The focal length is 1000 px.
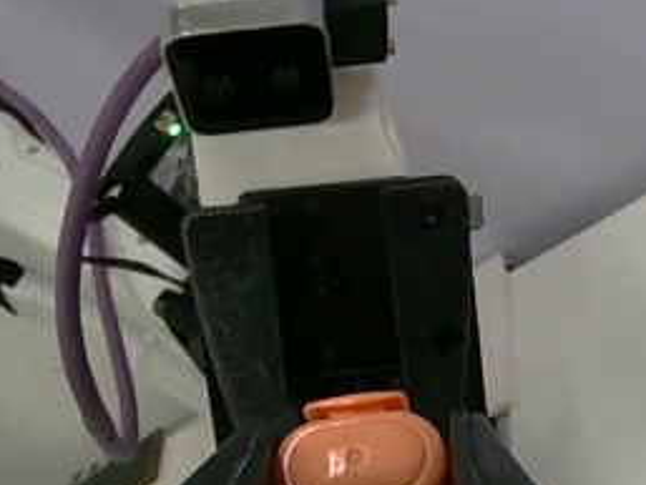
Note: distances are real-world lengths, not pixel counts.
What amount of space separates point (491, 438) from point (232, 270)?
0.142 meters

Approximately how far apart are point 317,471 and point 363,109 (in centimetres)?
16.7

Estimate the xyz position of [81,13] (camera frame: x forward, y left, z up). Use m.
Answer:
(0.754, 0.175, 0.166)

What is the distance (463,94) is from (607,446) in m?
0.295

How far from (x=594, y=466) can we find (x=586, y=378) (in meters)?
0.077

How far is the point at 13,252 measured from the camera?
1.659 feet

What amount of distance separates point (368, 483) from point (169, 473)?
34.11 inches

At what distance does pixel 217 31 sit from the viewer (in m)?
0.252

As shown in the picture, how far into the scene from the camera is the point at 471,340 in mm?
271

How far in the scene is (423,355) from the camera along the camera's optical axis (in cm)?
25.4

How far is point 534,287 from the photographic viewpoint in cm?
76.3

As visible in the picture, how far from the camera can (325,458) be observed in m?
0.126

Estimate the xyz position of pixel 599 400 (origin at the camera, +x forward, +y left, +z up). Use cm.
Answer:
(62.4, -17.8, -10.2)

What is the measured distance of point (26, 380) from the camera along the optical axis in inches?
38.12

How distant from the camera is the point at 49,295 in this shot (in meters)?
0.561

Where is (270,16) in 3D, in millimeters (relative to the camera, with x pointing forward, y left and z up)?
(253, 13, 56)

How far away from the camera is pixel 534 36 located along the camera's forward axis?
0.720m

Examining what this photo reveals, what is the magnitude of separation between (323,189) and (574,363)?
1.458 ft
